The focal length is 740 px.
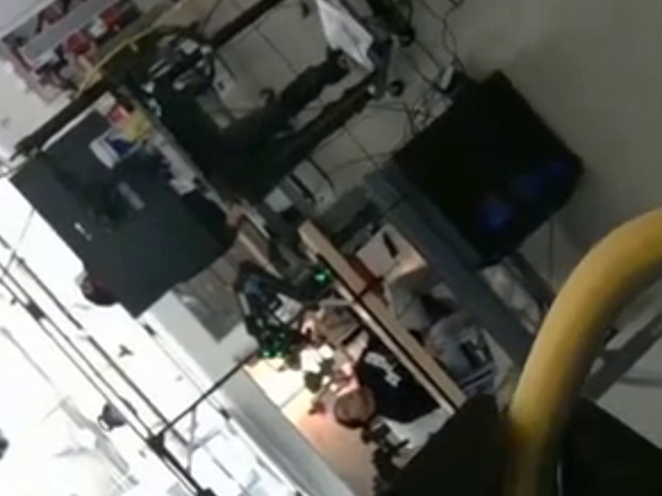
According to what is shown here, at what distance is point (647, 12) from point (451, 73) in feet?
3.86

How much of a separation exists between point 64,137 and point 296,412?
1.56 m

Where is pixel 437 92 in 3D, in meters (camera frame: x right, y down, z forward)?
(0.413, -0.592, 2.824)

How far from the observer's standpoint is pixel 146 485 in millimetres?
3794

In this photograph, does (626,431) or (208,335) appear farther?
(208,335)

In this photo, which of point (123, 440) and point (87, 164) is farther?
point (123, 440)

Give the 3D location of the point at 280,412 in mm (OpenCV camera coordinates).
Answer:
(-240, 826, 3739)

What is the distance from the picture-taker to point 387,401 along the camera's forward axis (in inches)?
135.44

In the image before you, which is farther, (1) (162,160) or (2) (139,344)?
(2) (139,344)

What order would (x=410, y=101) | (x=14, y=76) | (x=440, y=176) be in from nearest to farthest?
1. (x=440, y=176)
2. (x=410, y=101)
3. (x=14, y=76)

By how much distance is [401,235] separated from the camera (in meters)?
2.61

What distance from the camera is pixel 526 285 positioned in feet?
9.25

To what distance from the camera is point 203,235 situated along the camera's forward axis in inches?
117.70

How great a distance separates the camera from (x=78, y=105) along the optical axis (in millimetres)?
2824

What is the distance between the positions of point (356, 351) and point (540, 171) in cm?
141.3

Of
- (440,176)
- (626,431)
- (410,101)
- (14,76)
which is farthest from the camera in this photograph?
(14,76)

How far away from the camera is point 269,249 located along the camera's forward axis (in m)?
3.15

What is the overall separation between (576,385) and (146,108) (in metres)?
2.84

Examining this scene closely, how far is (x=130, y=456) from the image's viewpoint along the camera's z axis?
3834 millimetres

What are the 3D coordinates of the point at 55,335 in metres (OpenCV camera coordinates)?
(-1.357, 0.449, 3.971)

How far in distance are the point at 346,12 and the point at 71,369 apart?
2307 millimetres

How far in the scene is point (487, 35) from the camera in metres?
2.34

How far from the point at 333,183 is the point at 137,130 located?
2.799 feet
